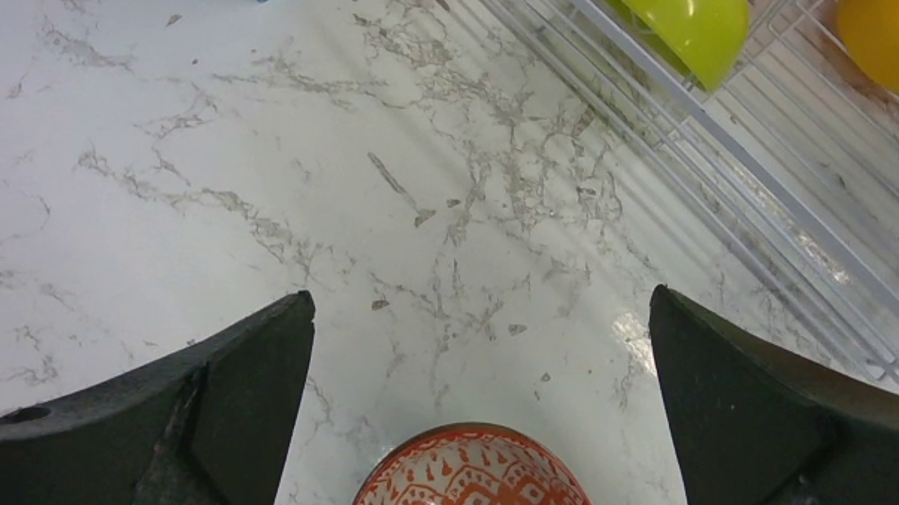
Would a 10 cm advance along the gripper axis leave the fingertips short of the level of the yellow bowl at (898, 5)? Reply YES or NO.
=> YES
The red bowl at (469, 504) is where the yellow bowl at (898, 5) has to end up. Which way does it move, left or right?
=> left
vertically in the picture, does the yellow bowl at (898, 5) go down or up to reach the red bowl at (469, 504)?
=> down
